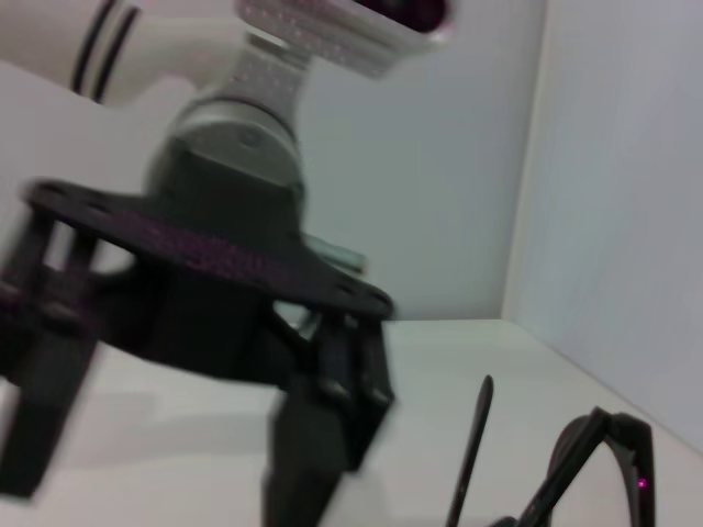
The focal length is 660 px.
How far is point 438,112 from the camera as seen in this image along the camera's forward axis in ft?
2.508

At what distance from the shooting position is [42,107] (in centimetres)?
66.1

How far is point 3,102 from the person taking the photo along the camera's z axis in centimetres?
65.0

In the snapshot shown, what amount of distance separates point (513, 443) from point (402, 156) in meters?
0.375

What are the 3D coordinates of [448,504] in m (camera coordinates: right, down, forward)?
(0.058, 0.154, 0.430)

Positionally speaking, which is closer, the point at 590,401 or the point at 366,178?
the point at 590,401

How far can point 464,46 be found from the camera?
2.461 feet

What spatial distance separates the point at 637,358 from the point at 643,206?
5.40 inches

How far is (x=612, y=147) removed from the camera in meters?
0.649

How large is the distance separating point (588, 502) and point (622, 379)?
0.210 meters

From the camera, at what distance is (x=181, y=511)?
1.344 feet

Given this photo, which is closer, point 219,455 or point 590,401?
point 219,455

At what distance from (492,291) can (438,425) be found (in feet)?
1.173

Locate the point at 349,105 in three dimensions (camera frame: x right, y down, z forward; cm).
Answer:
(-1.0, -17.6, 73.5)

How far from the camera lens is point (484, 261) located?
83.8cm

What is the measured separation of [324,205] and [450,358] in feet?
0.754

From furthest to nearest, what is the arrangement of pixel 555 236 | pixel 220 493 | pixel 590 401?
pixel 555 236
pixel 590 401
pixel 220 493

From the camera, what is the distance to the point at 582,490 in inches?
18.01

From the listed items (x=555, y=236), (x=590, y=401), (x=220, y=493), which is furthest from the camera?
(x=555, y=236)

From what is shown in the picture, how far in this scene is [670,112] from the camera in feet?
1.882

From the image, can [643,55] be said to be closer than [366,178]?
Yes

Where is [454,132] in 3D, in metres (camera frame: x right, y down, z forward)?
(0.111, -0.155, 0.778)

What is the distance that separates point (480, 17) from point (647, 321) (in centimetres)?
37.9
